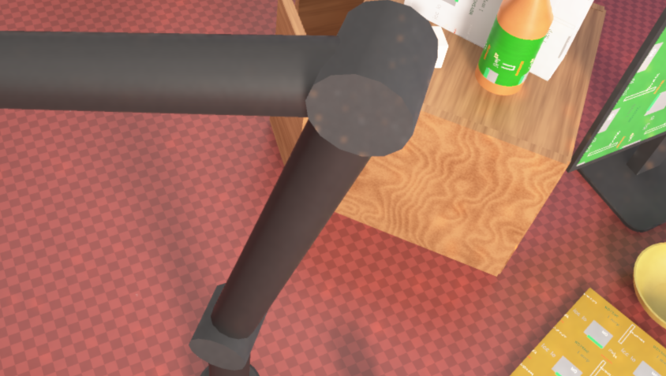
### Range to point [373, 162] (millimetres)?
917 mm.

### Camera distance of point [158, 332] (millimetres)?
886 mm.

### How far does point [334, 96] lie from the point of view of this shot (millimetres)?
355 mm.

### Depth reading at point [539, 221] (millimetres)?
1069 mm.

### Point [402, 91] further away than point [585, 325]? Yes or no?
No.

### In this image, is point [76, 65] over 200 mm away from the camera? Yes or no?
Yes.

